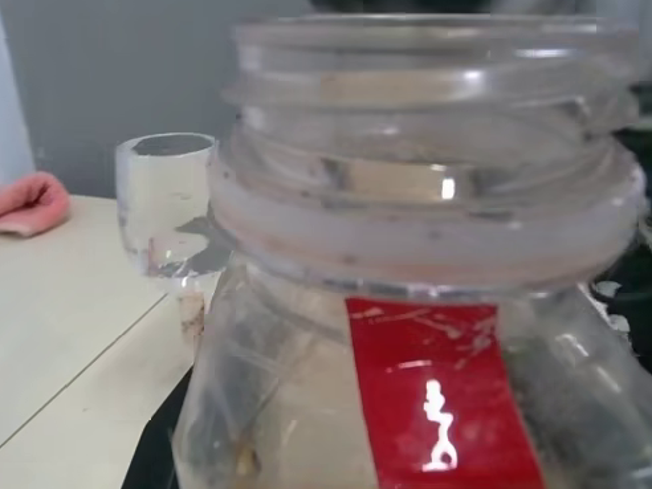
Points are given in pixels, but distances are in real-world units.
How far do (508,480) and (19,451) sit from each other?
0.344m

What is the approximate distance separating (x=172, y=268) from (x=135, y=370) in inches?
5.38

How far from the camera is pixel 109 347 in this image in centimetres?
42.4

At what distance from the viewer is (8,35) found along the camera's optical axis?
0.778 m

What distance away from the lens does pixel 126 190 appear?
10.82 inches

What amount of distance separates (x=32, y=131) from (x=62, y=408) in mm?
646

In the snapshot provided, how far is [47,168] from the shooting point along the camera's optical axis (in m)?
0.879

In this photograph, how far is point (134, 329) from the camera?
1.461 feet

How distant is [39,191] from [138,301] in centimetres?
30.2

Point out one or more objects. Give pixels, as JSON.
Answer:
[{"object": "clear wine glass", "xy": [168, 212]}]

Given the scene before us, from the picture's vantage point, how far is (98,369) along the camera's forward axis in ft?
1.294

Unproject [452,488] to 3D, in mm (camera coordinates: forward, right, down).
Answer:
(67, 17, 32)

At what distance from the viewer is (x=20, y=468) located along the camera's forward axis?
0.304m

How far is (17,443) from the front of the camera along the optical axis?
32.4 cm

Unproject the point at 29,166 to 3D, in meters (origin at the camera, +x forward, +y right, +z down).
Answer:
(0.860, -0.484, -0.128)
